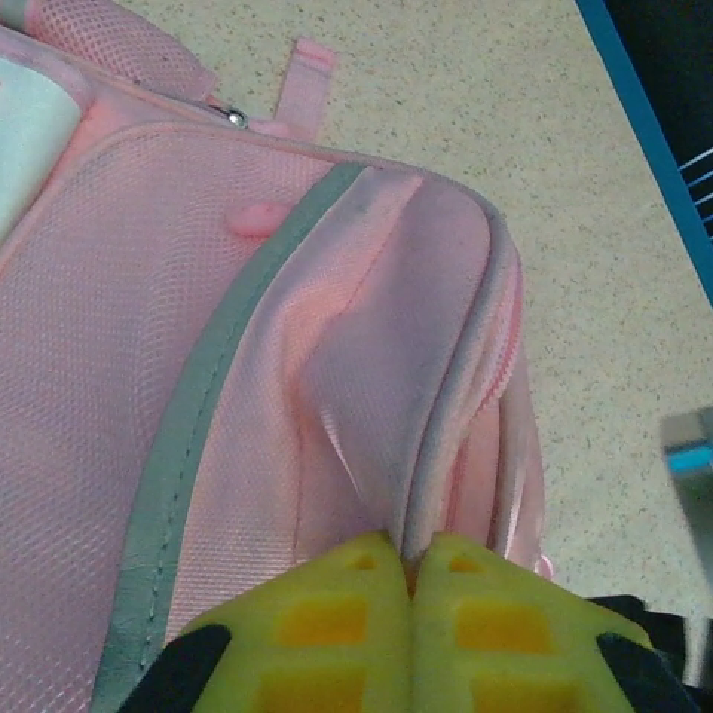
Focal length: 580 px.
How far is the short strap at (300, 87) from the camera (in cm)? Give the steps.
Physical size ≈ 2.9 cm
Edges: (283, 83), (327, 94)
Apparent size = √((327 - 283)² + (94 - 83)²) = 45 px
Depth = focal length × physical size / apparent size = 580 × 2.9 / 45 = 37.4 cm
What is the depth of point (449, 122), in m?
0.415
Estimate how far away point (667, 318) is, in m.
0.478
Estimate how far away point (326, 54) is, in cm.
37.8
